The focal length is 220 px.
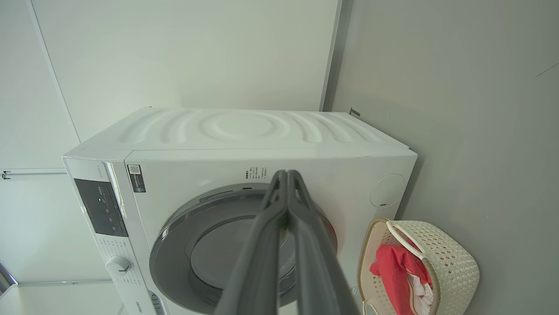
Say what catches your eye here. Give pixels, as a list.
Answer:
- basket (450, 258)

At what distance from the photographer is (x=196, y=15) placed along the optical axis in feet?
2.090

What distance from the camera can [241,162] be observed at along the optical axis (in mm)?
328

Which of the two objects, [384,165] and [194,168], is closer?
[194,168]

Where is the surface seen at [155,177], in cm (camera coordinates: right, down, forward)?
(-18.2, 3.3, 31.7)

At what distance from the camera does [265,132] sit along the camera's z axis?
0.417 metres

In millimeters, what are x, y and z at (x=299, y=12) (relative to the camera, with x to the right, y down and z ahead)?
(67, -456, 683)

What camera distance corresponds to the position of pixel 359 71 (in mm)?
650

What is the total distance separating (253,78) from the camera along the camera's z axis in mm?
754

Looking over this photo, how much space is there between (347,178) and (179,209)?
0.288 m

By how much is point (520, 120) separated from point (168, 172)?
495 millimetres

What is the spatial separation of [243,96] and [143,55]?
32.8 cm

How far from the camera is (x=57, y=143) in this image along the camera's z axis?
749 mm

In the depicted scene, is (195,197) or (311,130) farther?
(311,130)

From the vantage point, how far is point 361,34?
2.082ft

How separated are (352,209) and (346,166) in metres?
0.107

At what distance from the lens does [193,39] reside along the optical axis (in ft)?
2.167

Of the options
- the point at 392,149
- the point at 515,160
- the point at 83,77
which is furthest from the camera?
the point at 83,77
